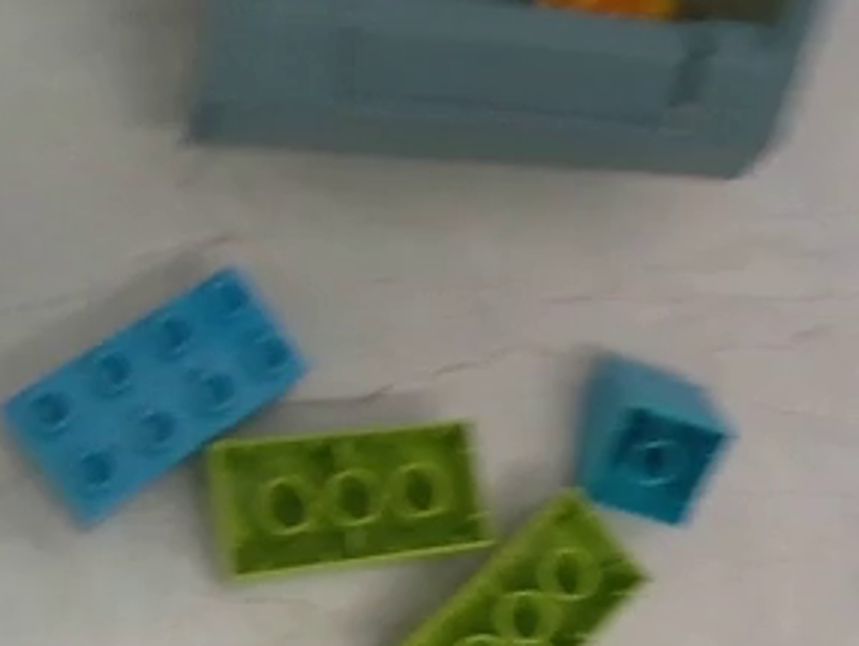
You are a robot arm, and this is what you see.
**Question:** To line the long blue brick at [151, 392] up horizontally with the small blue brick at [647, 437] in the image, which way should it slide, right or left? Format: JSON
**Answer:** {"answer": "right"}

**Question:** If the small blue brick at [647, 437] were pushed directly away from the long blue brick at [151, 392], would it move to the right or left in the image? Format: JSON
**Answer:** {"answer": "right"}

